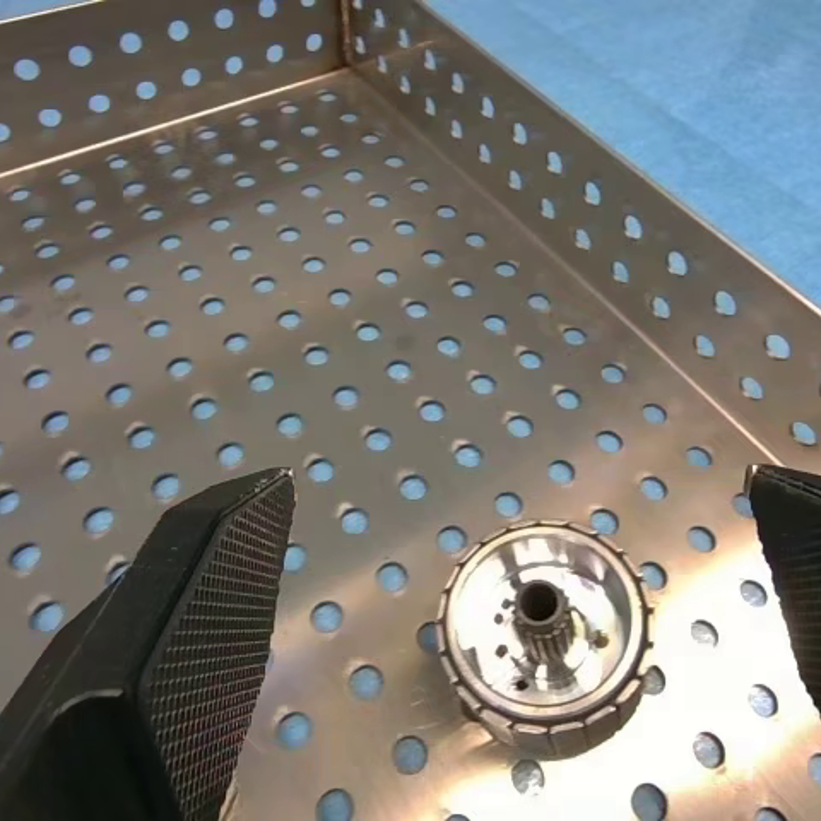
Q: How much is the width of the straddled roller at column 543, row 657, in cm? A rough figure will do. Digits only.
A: 4
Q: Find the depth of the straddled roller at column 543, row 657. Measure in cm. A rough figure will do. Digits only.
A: 14
